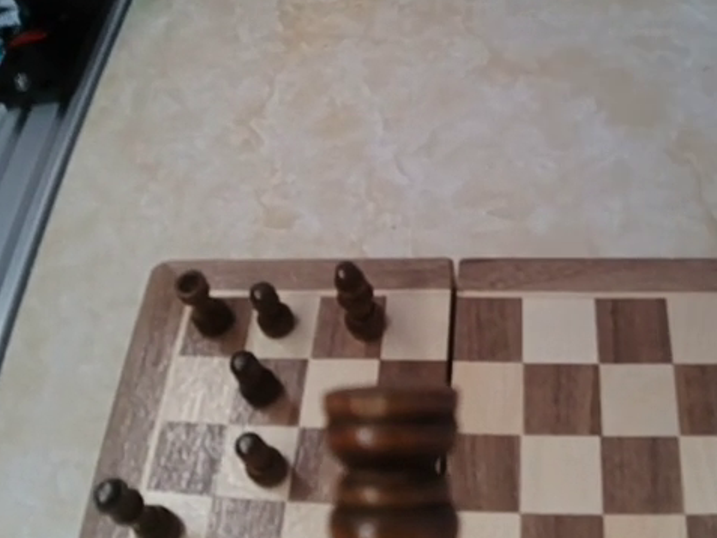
Not the pixel distance, the real one: how far is the spot at <507, 502> from the spot at <570, 193>?
=> 170 millimeters
distance from camera to the spot at <570, 193>?
=> 375 millimeters
Depth of the spot at <62, 136> from the viewer?
=> 467 millimeters
So how far away from us is the spot at <669, 400> in this picture?
=> 280 millimeters
At what distance from the camera does the spot at <405, 435> appear?
=> 84 millimeters
Does the spot at <245, 429> appear closer to the camera than the spot at <346, 9> in this picture?
=> yes
